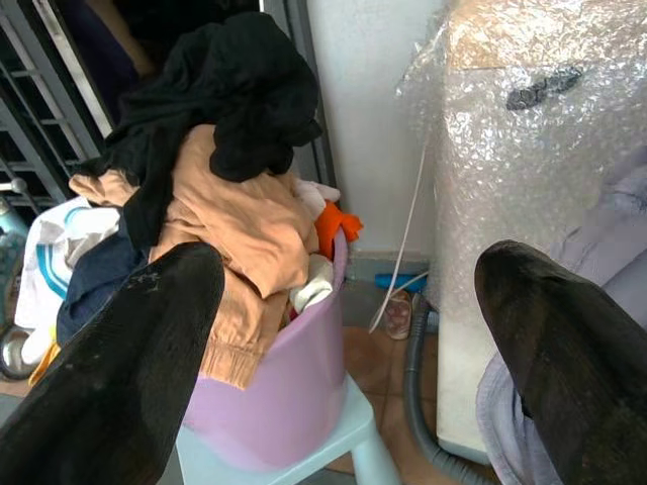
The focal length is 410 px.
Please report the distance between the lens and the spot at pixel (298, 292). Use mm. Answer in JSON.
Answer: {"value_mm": 431}
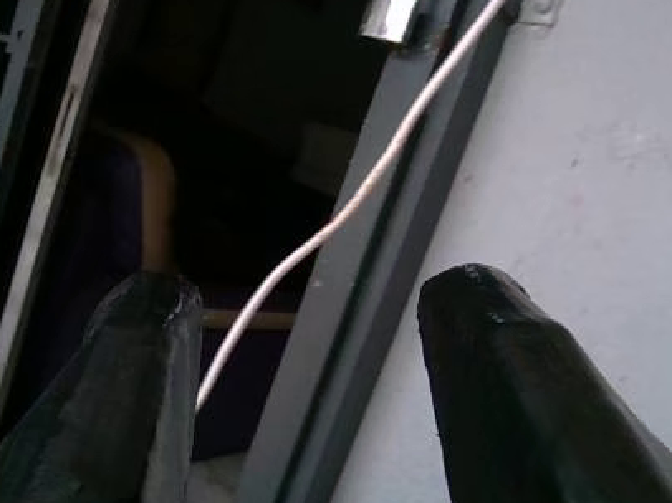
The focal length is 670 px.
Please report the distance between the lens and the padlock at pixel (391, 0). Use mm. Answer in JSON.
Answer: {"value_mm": 608}
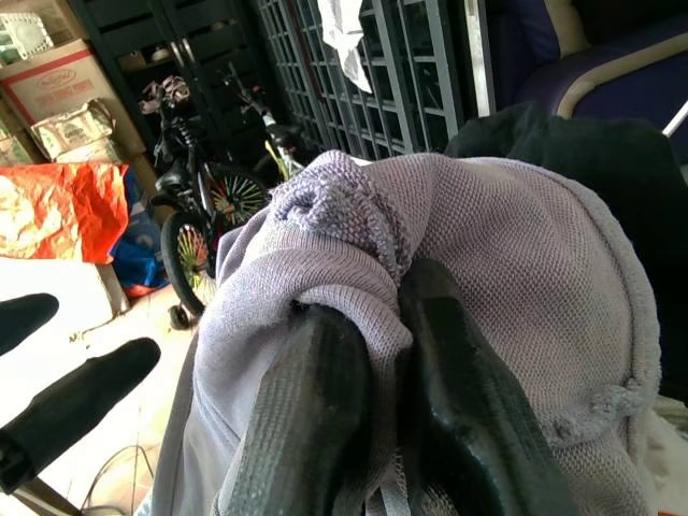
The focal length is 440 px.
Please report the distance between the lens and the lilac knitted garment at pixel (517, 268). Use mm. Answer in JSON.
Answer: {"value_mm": 104}
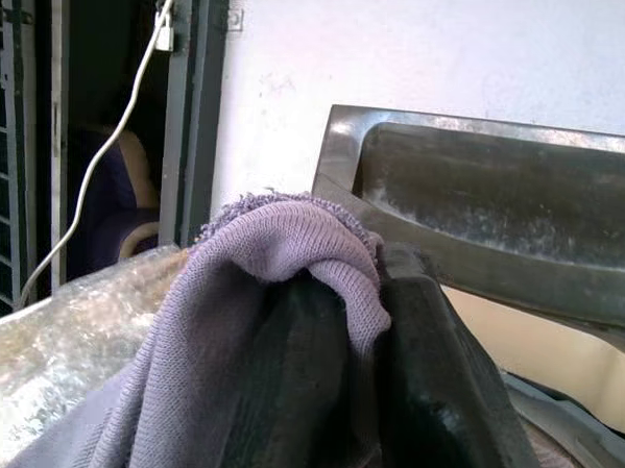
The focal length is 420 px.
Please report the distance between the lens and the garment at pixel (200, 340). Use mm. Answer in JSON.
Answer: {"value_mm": 71}
